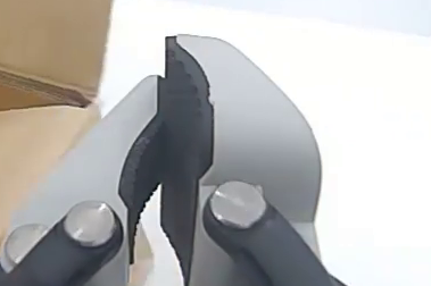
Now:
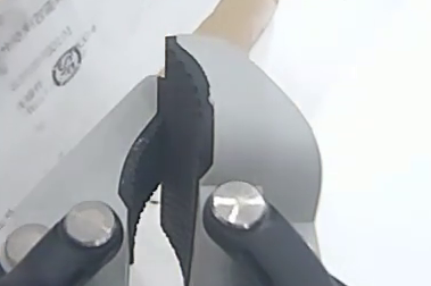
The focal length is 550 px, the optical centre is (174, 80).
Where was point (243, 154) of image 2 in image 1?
moved
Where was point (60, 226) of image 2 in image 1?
on the gripper
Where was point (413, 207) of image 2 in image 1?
out of view
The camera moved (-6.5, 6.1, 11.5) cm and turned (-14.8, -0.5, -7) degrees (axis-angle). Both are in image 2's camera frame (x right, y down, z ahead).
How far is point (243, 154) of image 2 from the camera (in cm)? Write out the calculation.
In image 1: it moved, so can't triangulate
Depth ≈ 9.4 cm
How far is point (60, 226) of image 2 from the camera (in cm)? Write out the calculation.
In image 1: it moves with the camera, so can't triangulate
Depth ≈ 8.4 cm
